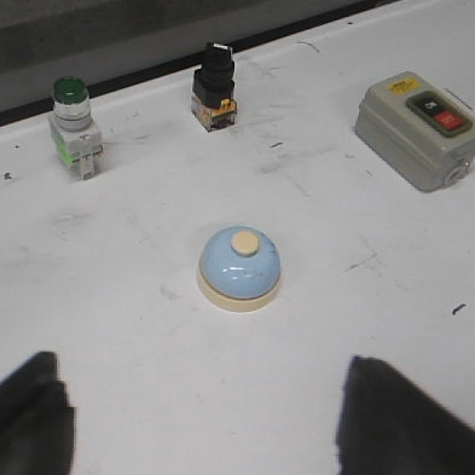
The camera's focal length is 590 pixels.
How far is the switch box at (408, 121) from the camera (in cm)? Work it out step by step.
True span ≈ 11.0 cm
Edges: (368, 88), (467, 170)
Span in pixels = √((467 − 368)² + (170 − 88)²) = 129 px
Depth = focal length × true span / span in pixels = 590 × 11.0 / 129 = 50.3 cm
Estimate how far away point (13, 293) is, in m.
0.423
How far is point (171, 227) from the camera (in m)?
0.472
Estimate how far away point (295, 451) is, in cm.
37.0
